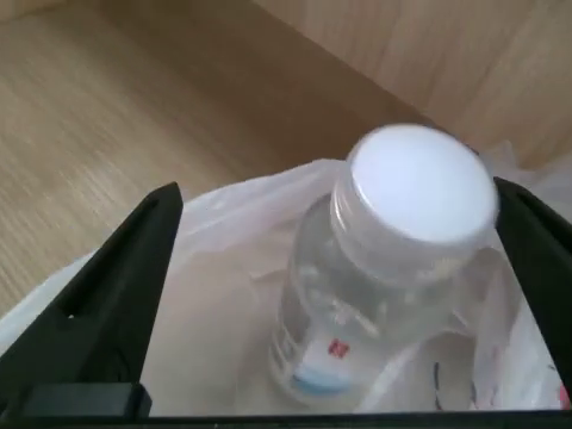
| the surface at 236,37 depth from viewpoint | 378 mm |
| the surface at 236,37 / the surface at 168,317 distance | 279 mm |
| direct distance the surface at 206,88–the surface at 35,291 | 202 mm |
| Euclidean the surface at 124,187–the surface at 56,238 | 53 mm |
| range to the surface at 168,317 | 229 mm |
| distance from camera to the surface at 30,263 | 238 mm |
